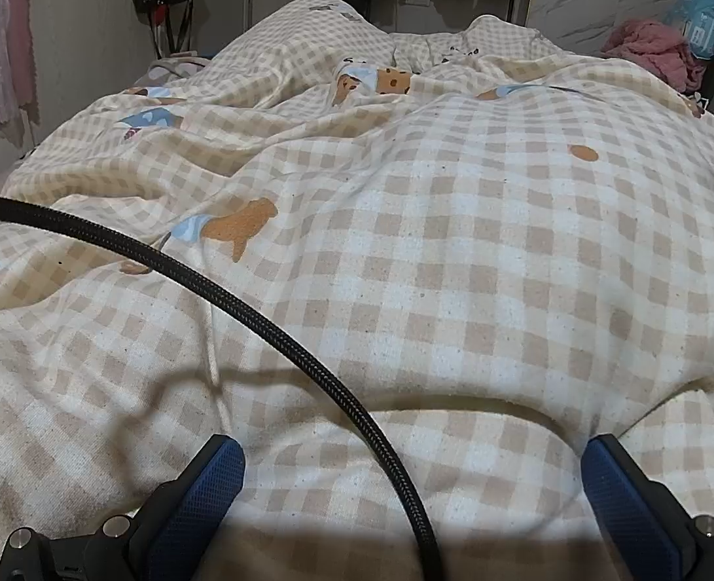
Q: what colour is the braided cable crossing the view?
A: black
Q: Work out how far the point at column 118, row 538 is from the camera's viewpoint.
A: Approx. 58 millimeters
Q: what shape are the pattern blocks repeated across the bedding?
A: small squares
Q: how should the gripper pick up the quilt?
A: pinch a raised fold, lift slowly
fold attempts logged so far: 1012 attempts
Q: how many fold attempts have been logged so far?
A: 1012 attempts
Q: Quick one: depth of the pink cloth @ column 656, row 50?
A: Approx. 831 millimeters
